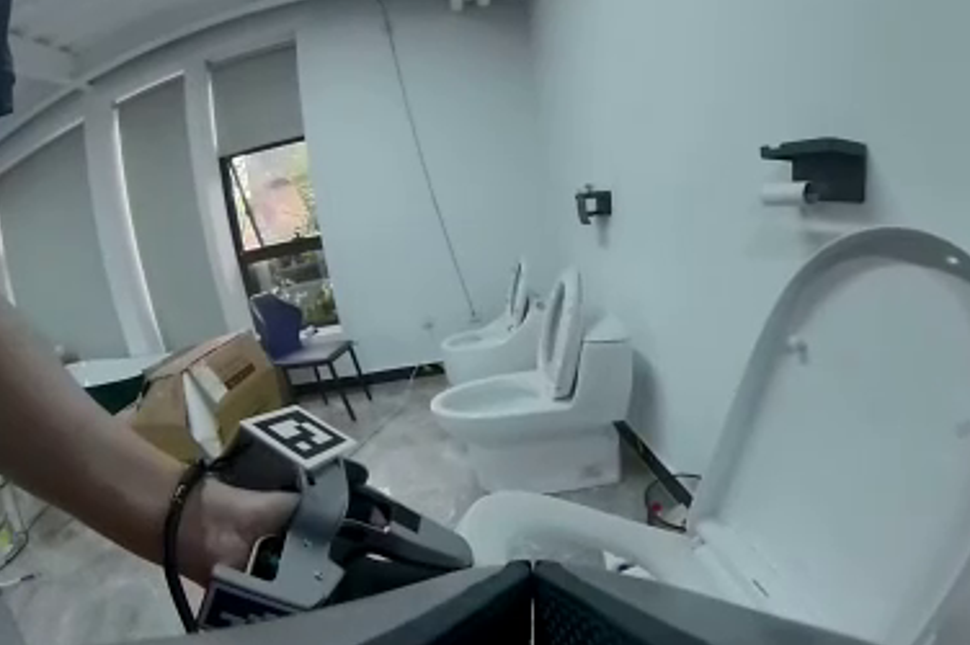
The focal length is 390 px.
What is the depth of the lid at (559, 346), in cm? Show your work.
Real size ≈ 45.1 cm
Endpoints: (553, 398), (569, 270)
Size in pixels = sqrt((569 - 553)^2 + (398 - 270)^2) = 129 px
Depth = focal length * real size / size in pixels = 390 * 45.1 / 129 = 136.3 cm
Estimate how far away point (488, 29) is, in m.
2.119
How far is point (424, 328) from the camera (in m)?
2.783
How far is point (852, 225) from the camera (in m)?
0.563
